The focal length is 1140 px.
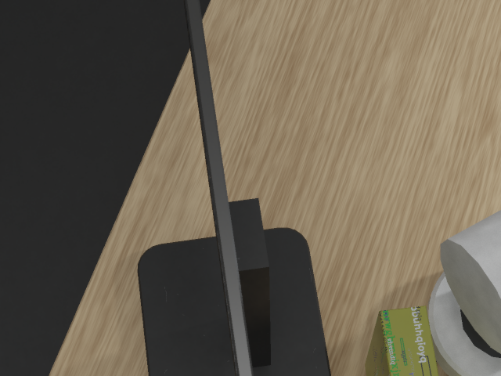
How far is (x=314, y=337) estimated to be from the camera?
1084mm

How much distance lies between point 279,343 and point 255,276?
0.25m

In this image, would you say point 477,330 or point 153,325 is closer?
point 477,330

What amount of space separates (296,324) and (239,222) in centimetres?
27.4

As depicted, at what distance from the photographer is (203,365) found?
42.35 inches

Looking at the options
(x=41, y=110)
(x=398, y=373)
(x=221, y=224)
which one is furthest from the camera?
(x=41, y=110)

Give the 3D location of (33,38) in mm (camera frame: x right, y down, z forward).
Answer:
(-380, -261, 1995)

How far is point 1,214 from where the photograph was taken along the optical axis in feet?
6.11

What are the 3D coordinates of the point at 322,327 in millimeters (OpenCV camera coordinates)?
(69, 133, 1090)

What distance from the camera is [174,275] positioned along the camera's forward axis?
111.3cm

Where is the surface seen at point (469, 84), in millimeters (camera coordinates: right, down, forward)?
(230, -108, 1202)

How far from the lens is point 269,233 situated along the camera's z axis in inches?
44.41

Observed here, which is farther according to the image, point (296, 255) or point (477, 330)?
point (296, 255)

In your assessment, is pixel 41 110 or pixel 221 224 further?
pixel 41 110

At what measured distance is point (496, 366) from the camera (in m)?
1.04

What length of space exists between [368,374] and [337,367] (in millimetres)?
35

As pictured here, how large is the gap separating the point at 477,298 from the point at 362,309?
198 mm

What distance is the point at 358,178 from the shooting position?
1.16m

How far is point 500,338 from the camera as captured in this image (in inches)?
36.14

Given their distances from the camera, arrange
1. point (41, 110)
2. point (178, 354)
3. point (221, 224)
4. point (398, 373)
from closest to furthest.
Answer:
point (221, 224) → point (398, 373) → point (178, 354) → point (41, 110)

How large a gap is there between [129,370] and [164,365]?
36 millimetres

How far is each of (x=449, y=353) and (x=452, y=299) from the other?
0.172 ft

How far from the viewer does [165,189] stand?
1.16 meters
